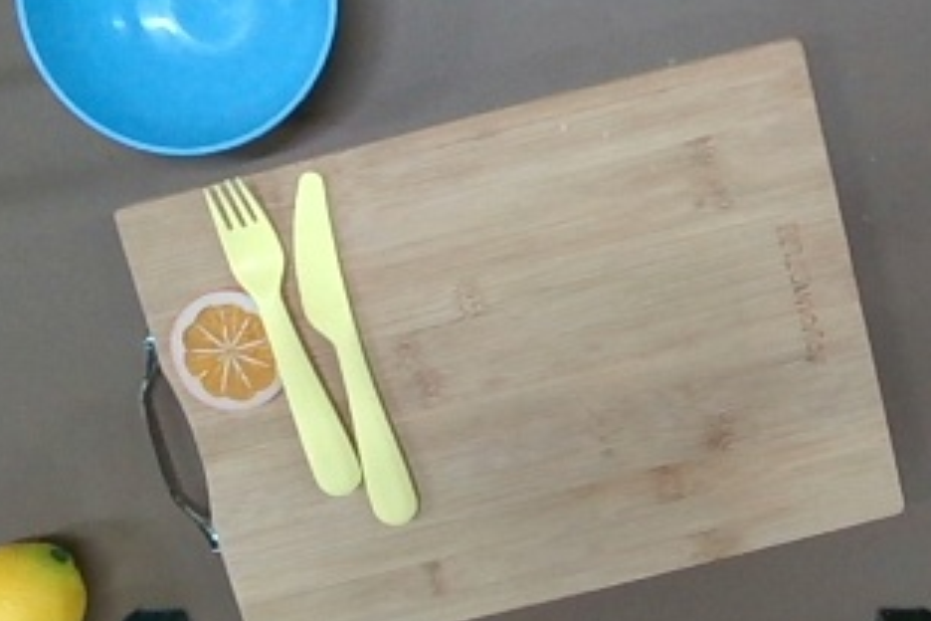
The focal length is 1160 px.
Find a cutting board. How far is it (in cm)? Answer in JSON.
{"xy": [604, 282], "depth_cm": 54.4}
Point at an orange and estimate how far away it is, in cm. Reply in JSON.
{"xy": [219, 341], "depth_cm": 54.0}
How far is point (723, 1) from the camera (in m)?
0.542
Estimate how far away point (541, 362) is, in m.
0.548
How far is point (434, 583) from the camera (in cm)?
56.2
